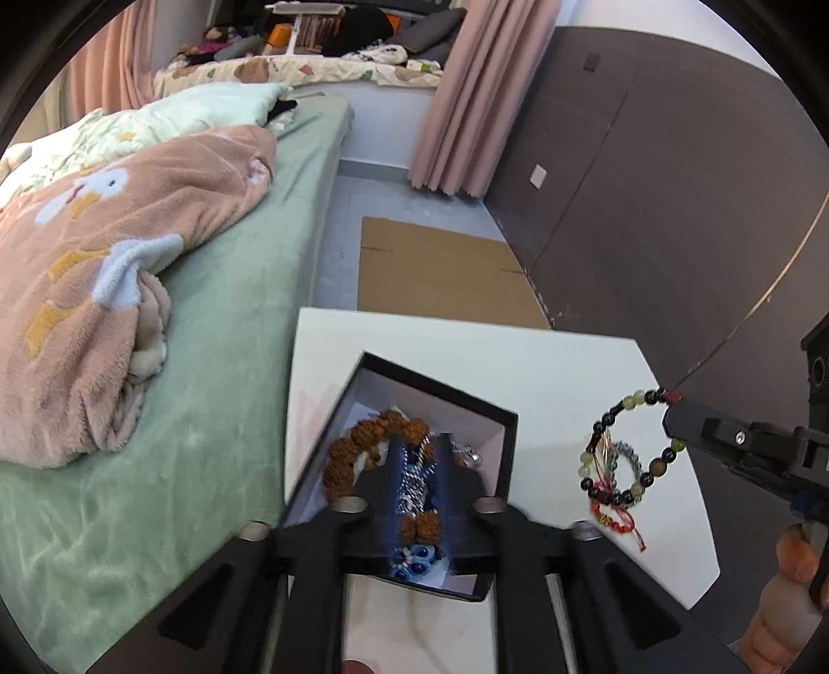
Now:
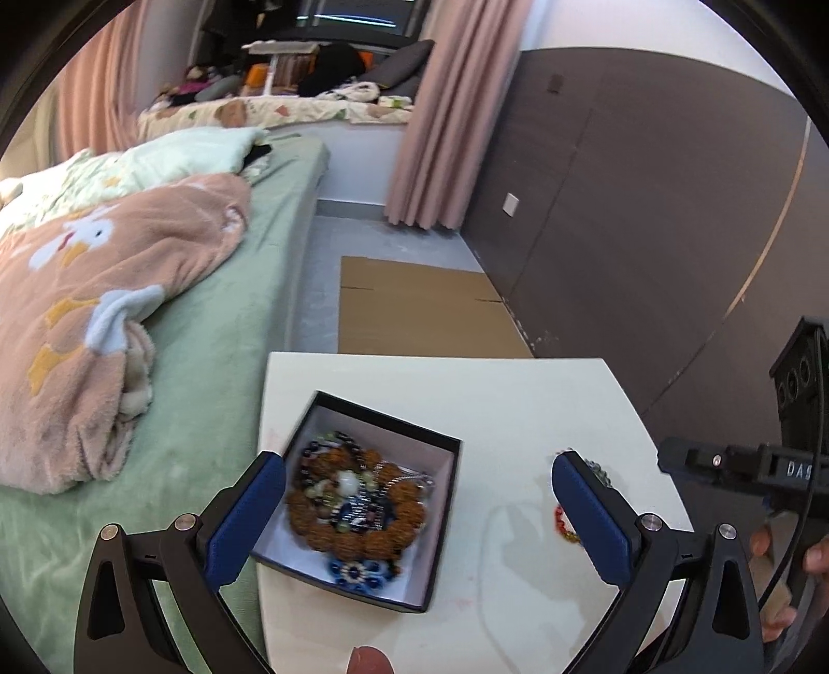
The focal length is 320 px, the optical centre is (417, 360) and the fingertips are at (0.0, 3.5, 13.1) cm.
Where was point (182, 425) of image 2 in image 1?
[199, 386]
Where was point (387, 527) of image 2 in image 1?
[434, 507]
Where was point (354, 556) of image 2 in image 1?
[407, 542]
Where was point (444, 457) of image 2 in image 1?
[495, 430]
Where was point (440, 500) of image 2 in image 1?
[493, 479]
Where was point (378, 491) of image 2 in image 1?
[424, 467]
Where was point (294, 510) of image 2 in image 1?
[335, 486]
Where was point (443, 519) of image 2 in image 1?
[500, 501]
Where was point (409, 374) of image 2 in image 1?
[449, 338]
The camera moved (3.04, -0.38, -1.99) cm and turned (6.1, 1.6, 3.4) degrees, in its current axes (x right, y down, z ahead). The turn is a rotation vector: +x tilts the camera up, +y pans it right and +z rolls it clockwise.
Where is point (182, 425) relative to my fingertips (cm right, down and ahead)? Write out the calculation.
In image 1: (199, 386)
Lens distortion: too large to triangulate
Depth ≈ 21.3 cm
Right of the camera ≈ -19.9 cm
Down from the camera ≈ 5.5 cm
Offset = (right, down, depth) − fingertips = (-19.9, 5.5, 21.3) − (0.0, 3.5, 13.1) = (-19.9, 2.0, 8.2) cm
Between the fingers? no
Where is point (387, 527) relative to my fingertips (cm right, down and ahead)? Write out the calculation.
In image 1: (434, 507)
Lens distortion: too large to triangulate
Depth ≈ 18.7 cm
Right of the camera ≈ -1.9 cm
Down from the camera ≈ 10.8 cm
Offset = (right, down, depth) − fingertips = (-1.9, 10.8, 18.7) − (0.0, 3.5, 13.1) = (-1.9, 7.3, 5.6) cm
Between the fingers? no
